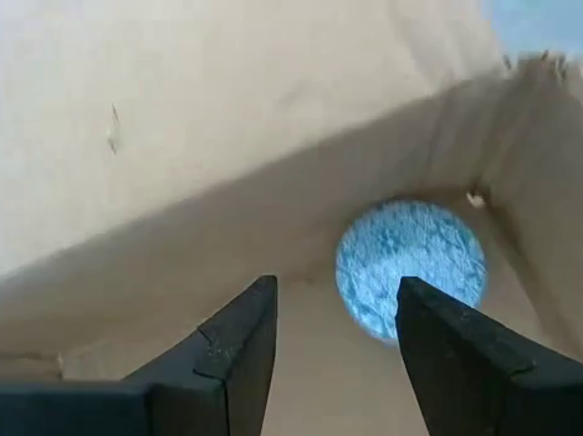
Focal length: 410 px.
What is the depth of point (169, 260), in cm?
16.6
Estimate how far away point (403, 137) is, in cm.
14.6
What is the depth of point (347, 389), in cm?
19.8
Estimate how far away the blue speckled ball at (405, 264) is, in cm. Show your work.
Actual size ≈ 6.2 cm
Edges: (339, 294), (475, 234)
Size in pixels = sqrt((475 - 339)^2 + (294 - 234)^2) = 149 px
Distance = focal length * actual size / size in pixels = 410 * 6.2 / 149 = 17.1 cm
